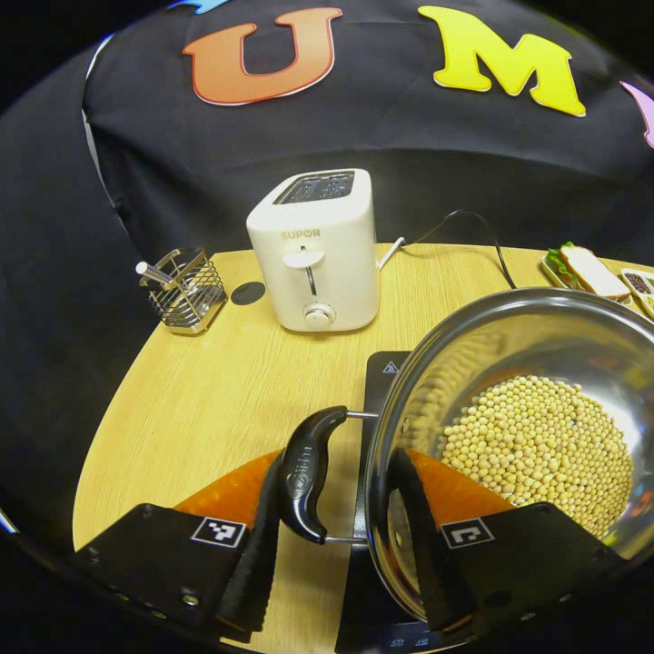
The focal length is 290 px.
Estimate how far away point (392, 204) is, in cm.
48.6
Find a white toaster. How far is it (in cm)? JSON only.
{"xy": [312, 219], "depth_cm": 22.6}
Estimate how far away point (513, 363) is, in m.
0.207
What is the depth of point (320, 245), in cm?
24.1
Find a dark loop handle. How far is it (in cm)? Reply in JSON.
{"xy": [304, 455], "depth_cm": 12.2}
